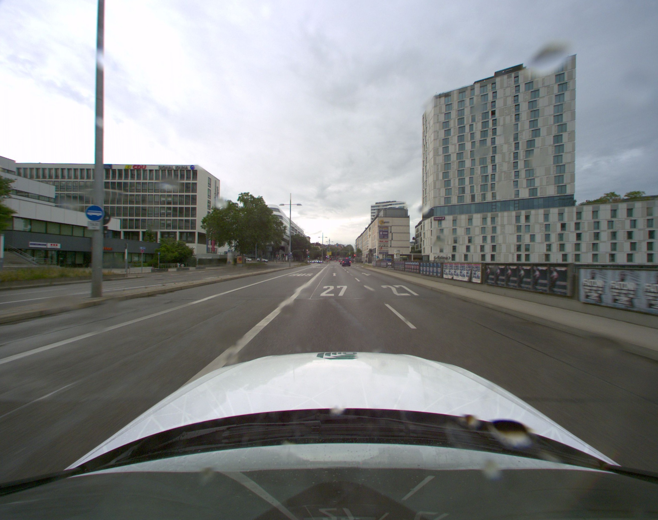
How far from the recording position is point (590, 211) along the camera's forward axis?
220 ft

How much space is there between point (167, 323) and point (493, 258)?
8997 cm

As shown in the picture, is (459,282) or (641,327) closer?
(641,327)

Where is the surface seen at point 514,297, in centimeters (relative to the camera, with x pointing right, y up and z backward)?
(636, -137, -865)

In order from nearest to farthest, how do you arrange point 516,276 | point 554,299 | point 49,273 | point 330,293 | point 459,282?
point 554,299, point 516,276, point 330,293, point 459,282, point 49,273

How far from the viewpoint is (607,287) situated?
5.76 meters

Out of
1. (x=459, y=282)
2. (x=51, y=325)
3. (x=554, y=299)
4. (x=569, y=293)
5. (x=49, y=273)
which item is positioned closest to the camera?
(x=51, y=325)

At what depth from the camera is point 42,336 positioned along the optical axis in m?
5.01

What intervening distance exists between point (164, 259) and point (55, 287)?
3795 cm

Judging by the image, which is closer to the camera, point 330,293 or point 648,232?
point 330,293

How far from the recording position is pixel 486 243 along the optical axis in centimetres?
7825

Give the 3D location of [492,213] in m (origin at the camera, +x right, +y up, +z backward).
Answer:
(50.03, 13.97, -77.66)

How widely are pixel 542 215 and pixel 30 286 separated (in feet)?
325

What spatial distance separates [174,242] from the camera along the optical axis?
55.2m

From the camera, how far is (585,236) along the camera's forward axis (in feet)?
221

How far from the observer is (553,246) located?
7054 centimetres

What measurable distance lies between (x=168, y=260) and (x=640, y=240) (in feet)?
370

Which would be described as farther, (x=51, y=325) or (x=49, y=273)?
(x=49, y=273)

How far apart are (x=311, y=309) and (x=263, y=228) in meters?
55.4

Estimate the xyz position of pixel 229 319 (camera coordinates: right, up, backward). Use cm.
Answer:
(-271, -156, -640)

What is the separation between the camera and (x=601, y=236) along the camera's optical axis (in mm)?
65910

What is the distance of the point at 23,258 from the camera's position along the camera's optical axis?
3321 centimetres

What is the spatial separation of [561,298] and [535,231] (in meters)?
84.7
